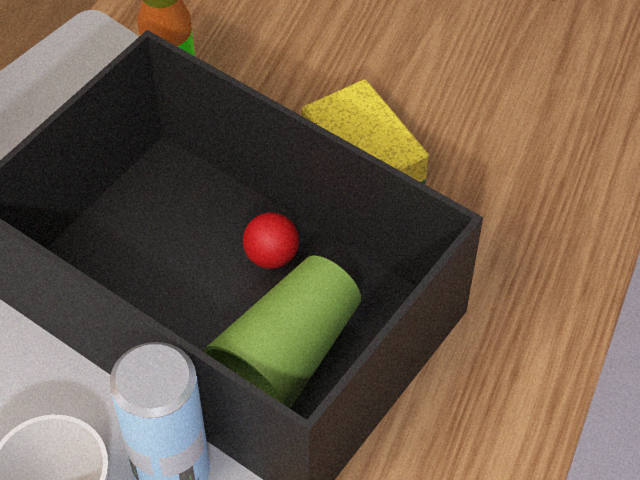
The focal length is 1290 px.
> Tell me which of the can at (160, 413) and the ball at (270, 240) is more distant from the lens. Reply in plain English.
Probably the ball.
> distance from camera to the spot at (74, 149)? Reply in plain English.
It's 38.2 inches away.
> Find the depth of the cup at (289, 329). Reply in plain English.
The depth is 34.9 inches.
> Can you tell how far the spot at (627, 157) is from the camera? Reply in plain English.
It's 41.9 inches away.
